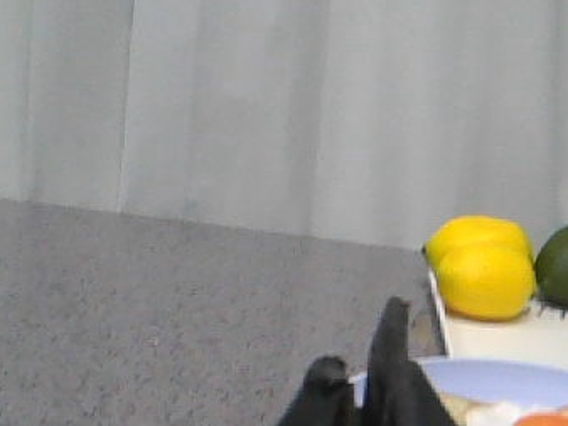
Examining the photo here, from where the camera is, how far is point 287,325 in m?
0.55

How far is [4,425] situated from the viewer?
39.1cm

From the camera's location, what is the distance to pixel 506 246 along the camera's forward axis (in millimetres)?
623

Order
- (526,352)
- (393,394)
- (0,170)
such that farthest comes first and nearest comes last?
(0,170), (526,352), (393,394)

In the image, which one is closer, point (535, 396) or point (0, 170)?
point (535, 396)

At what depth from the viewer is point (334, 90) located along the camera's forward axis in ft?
2.54

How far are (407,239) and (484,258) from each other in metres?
0.22

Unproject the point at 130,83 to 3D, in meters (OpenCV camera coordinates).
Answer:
(-0.139, -0.119, 0.784)

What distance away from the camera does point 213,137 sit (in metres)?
0.79

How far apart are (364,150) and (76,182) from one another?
0.28 meters

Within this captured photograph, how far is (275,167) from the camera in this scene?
79.5 cm

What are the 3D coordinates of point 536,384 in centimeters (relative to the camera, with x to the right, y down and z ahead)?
(13.4, 9.1, 42.7)

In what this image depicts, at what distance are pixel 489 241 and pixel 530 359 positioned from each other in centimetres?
12.2

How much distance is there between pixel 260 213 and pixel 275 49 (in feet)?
0.51

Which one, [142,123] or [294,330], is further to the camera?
[142,123]

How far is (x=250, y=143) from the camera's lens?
79.1 centimetres

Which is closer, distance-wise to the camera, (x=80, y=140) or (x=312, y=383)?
(x=312, y=383)

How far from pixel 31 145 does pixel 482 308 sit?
45.8 cm

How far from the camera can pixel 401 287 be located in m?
0.68

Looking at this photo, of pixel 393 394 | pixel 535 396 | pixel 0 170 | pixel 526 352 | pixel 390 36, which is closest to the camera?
pixel 393 394

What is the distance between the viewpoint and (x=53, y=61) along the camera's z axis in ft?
2.58

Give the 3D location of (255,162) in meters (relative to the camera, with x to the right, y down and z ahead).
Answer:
(-0.027, -0.048, 0.795)

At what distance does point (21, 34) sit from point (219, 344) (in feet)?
1.35
